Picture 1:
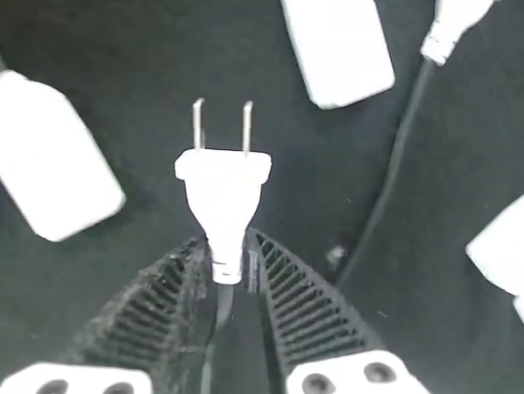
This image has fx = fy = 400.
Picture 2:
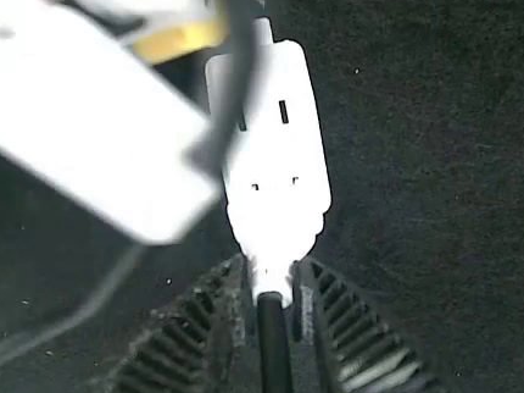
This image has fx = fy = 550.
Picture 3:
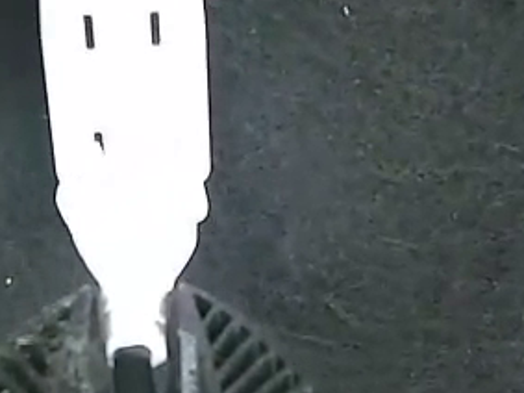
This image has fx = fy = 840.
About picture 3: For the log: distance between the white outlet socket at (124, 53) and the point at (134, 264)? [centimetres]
About 3.6 cm

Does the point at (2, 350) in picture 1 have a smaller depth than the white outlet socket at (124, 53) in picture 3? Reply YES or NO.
NO

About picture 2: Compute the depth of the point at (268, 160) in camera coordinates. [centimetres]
About 14.6 cm

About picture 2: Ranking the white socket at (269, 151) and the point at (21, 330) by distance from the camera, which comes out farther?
The point at (21, 330)

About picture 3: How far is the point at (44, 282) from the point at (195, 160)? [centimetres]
About 6.5 cm

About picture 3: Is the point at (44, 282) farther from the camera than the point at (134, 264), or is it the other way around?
The point at (44, 282)

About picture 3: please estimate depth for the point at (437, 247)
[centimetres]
About 19.9 cm

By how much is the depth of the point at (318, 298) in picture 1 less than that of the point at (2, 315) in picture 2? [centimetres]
10.2 cm

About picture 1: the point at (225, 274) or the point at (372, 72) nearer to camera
The point at (225, 274)

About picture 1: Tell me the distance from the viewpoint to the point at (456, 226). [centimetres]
About 21.9 cm

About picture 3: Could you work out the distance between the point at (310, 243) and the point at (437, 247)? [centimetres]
About 3.0 cm

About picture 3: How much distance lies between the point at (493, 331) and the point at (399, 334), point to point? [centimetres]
About 2.3 cm

